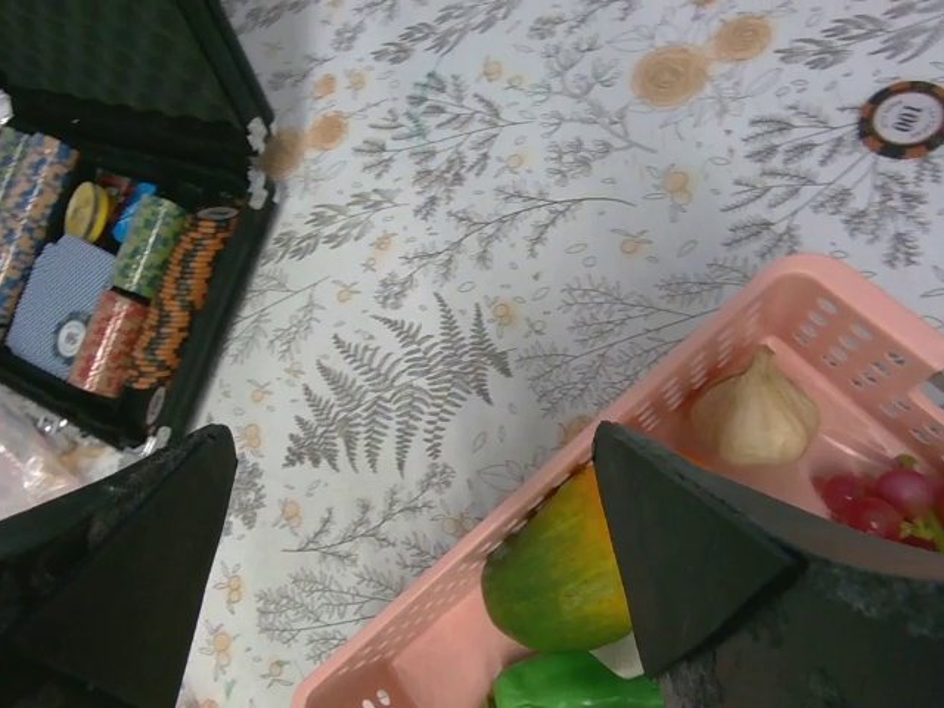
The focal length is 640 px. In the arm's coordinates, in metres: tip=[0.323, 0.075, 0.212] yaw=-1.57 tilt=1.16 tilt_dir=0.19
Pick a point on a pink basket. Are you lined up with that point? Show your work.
Pink basket: pixel (859, 350)
Spot straight below the gripper: (539, 473)
Error right in the image: about 0.123 m
Error up in the image: about 0.045 m
Image right, in the arm's axes = (cos(yaw), sin(yaw)) = (cos(-1.57), sin(-1.57)) = (0.001, -1.000)
Image up, in the arm's axes = (-sin(yaw), cos(yaw)) = (1.000, 0.001)
Move = error right * image right + error up * image up = 0.123 * (0.001, -1.000) + 0.045 * (1.000, 0.001) = (0.045, -0.123) m
New position = tip + move = (0.323, 0.075) + (0.045, -0.123) = (0.368, -0.048) m
Length of the move = sqrt(0.045^2 + (-0.123)^2) = 0.131 m
Lined up (within 0.02 m)? 0.131 >= 0.02, so no
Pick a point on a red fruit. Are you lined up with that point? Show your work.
Red fruit: pixel (872, 515)
Spot straight below the gripper: (539, 473)
Error right in the image: about 0.121 m
Error up in the image: about -0.018 m
Image right, in the arm's axes = (cos(yaw), sin(yaw)) = (cos(-1.57), sin(-1.57)) = (0.001, -1.000)
Image up, in the arm's axes = (-sin(yaw), cos(yaw)) = (1.000, 0.001)
Move = error right * image right + error up * image up = 0.121 * (0.001, -1.000) + (-0.018) * (1.000, 0.001) = (-0.018, -0.121) m
New position = tip + move = (0.323, 0.075) + (-0.018, -0.121) = (0.305, -0.046) m
Length of the move = sqrt((-0.018)^2 + (-0.121)^2) = 0.122 m
Lined up (within 0.02 m)? 0.122 >= 0.02, so no
